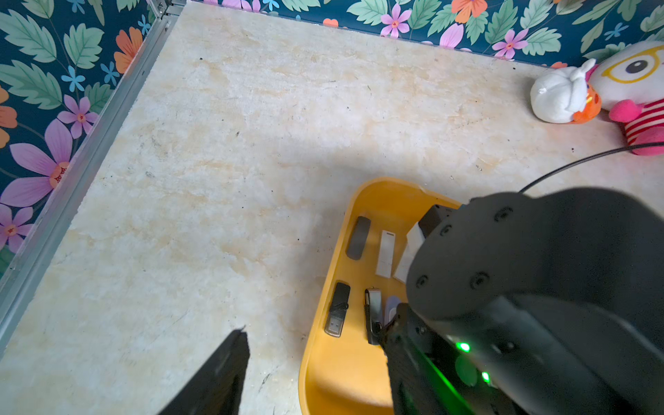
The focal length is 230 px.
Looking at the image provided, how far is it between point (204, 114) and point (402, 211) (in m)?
0.32

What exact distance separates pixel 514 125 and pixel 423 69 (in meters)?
0.19

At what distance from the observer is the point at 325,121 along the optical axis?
14.73 inches

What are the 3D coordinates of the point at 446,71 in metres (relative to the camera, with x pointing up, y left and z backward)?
(0.247, -0.240, -0.448)

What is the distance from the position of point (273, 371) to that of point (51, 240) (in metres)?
0.32

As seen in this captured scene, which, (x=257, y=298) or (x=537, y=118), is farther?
(x=537, y=118)

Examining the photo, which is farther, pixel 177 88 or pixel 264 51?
pixel 264 51

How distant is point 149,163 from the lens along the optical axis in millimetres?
320

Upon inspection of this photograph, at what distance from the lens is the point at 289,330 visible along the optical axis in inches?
10.19

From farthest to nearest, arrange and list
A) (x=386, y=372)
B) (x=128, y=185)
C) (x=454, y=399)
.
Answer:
(x=128, y=185) > (x=386, y=372) > (x=454, y=399)

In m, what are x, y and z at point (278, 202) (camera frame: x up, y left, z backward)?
(0.007, 0.060, -0.314)

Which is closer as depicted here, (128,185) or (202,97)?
(128,185)

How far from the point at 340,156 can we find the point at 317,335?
0.23 meters

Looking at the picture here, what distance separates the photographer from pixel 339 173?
34.1cm

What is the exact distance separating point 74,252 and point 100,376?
0.13 metres

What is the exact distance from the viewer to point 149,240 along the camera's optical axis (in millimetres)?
282

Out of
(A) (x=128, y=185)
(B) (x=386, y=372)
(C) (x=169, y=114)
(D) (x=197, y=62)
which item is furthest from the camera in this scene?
(D) (x=197, y=62)

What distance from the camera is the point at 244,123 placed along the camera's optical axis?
0.36 meters

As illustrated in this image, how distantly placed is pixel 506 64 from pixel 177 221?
65.4 cm

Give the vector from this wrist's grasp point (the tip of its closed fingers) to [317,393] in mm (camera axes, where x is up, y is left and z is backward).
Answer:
(-124, 4, -138)

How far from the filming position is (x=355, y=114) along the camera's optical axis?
385 millimetres

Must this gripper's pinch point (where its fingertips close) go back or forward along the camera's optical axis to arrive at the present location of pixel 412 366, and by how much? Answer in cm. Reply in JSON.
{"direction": "back", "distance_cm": 2.4}

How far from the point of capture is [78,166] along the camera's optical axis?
0.34 meters

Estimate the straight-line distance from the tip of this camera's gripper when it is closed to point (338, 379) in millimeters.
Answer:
191

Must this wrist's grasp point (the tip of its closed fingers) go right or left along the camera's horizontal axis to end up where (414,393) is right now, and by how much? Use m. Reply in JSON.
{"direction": "right", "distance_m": 0.028}

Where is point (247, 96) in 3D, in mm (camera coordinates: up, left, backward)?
(170, 123, -378)

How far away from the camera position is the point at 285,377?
24.3 cm
